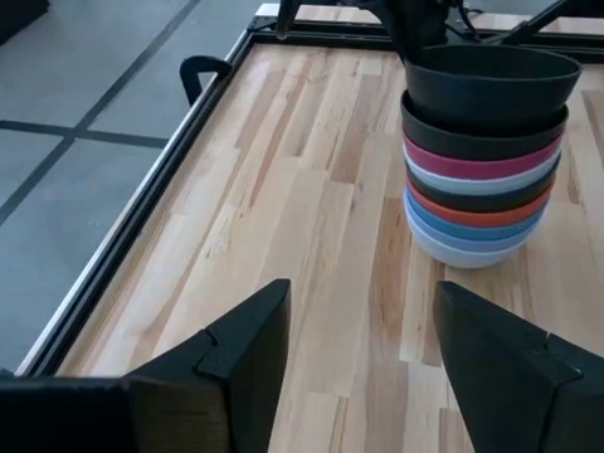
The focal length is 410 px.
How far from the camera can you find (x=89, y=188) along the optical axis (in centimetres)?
194.9

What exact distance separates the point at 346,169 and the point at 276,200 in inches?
4.65

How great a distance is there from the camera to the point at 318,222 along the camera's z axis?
1.814 ft

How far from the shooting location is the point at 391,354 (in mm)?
428

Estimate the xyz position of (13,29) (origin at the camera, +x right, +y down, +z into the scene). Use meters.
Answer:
(-2.043, -1.400, 3.044)

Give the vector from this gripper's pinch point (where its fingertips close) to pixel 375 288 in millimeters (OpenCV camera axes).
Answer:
(70, 54, 371)

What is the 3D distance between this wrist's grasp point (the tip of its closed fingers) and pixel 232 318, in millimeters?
41

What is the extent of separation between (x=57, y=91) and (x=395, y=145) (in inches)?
101.16

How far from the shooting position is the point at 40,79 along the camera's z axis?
262.9 cm

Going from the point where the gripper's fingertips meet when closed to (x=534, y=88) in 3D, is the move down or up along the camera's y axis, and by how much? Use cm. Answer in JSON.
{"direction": "up", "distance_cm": 12.5}

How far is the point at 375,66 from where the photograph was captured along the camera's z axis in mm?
786

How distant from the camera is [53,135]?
2252mm

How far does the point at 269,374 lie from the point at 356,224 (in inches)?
18.44

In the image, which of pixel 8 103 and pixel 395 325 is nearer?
pixel 395 325

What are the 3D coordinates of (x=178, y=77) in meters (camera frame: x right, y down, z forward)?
(-0.736, -0.894, 2.502)

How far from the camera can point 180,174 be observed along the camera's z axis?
640mm

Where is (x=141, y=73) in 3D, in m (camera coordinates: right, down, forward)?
(-0.978, -0.938, 2.575)

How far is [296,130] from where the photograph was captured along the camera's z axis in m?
0.683

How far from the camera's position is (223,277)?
51.2 cm

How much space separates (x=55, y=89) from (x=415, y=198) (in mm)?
2771

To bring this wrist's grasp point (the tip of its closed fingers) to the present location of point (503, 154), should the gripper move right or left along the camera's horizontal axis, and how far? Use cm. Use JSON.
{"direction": "right", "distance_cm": 14.7}

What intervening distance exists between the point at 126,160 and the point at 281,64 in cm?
147.4

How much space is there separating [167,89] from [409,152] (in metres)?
2.340

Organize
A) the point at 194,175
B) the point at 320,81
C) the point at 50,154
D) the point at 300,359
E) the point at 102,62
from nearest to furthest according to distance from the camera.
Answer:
1. the point at 300,359
2. the point at 194,175
3. the point at 320,81
4. the point at 50,154
5. the point at 102,62

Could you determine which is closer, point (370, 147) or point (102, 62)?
point (370, 147)

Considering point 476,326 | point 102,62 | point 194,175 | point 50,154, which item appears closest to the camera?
point 476,326

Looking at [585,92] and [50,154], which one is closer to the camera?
[585,92]
